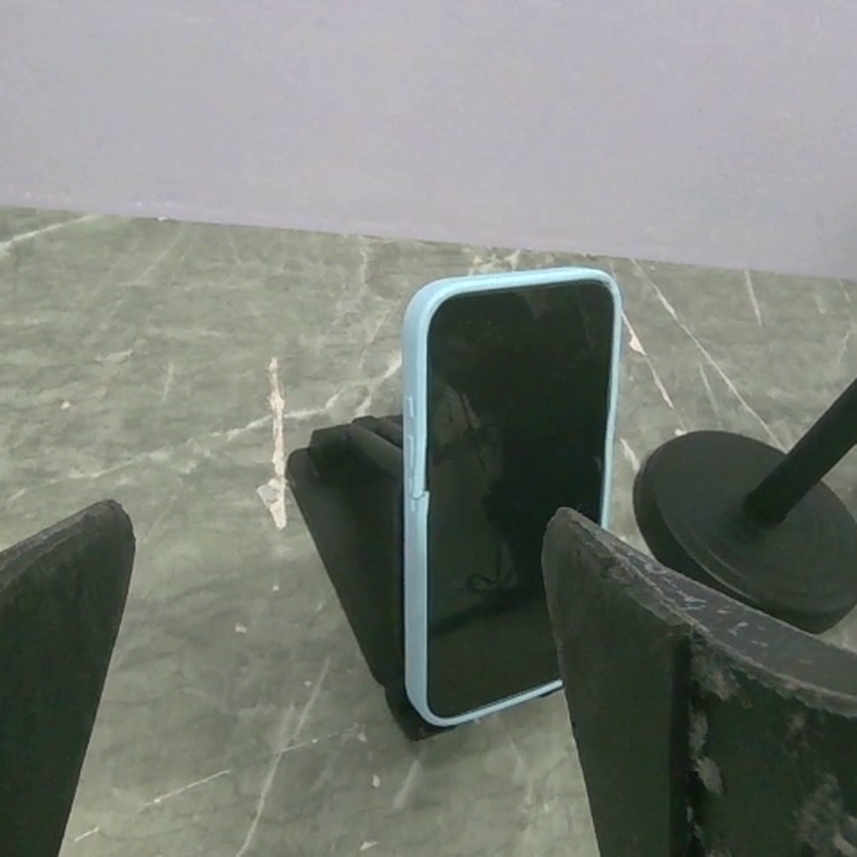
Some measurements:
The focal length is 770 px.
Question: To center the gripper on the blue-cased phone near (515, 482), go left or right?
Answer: right

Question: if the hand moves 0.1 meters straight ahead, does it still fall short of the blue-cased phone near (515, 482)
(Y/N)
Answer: N

